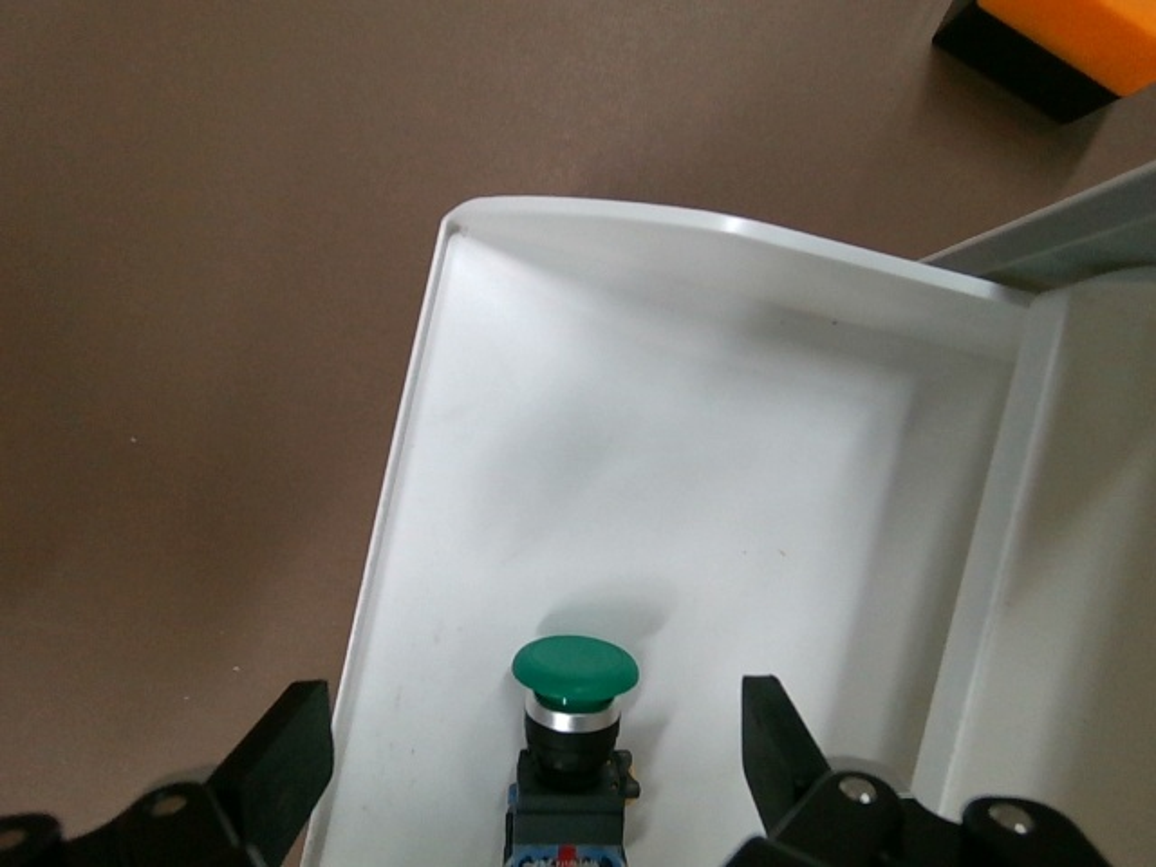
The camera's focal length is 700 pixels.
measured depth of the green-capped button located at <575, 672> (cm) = 20.2
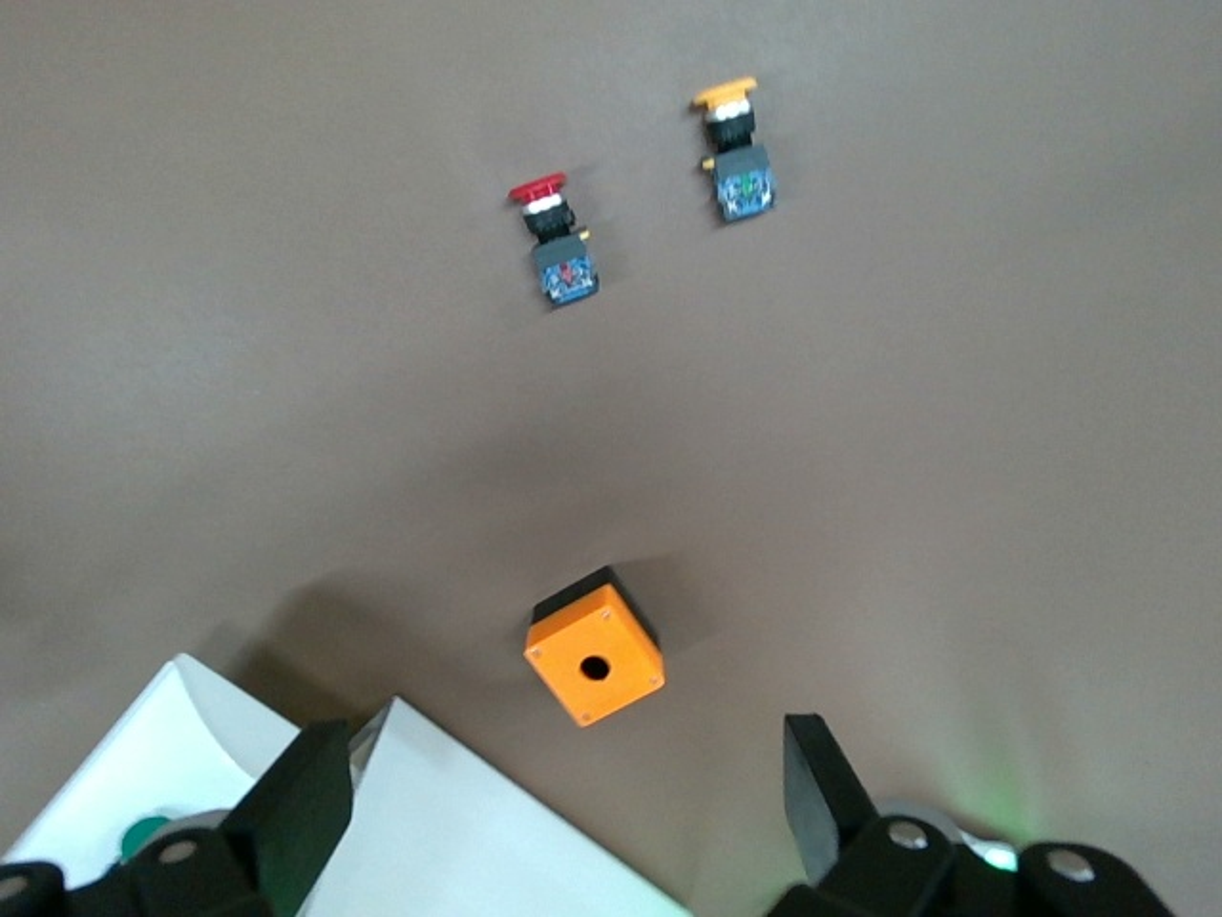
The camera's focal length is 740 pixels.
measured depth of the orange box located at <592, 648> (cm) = 52.0
